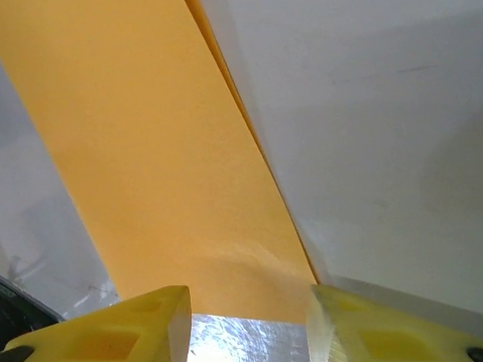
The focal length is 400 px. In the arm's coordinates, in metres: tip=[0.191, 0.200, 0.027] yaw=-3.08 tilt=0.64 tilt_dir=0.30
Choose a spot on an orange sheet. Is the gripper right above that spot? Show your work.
Orange sheet: pixel (92, 31)
Going straight down, the gripper lands at: (286, 261)
Gap right in the image: about -0.065 m
Gap up in the image: about 0.050 m
Image right, in the arm's axes = (cos(yaw), sin(yaw)) = (cos(-3.08), sin(-3.08)) = (-0.998, -0.062)
Image up, in the arm's axes = (-sin(yaw), cos(yaw)) = (0.062, -0.998)
Move = gap right * image right + gap up * image up = -0.065 * (-0.998, -0.062) + 0.050 * (0.062, -0.998) = (0.068, -0.046) m
Target = tip + move = (0.191, 0.200) + (0.068, -0.046) = (0.259, 0.154) m
Distance to move = sqrt(0.068^2 + (-0.046)^2) = 0.082 m
Lined up (within 0.02 m)? 0.082 >= 0.02, so no
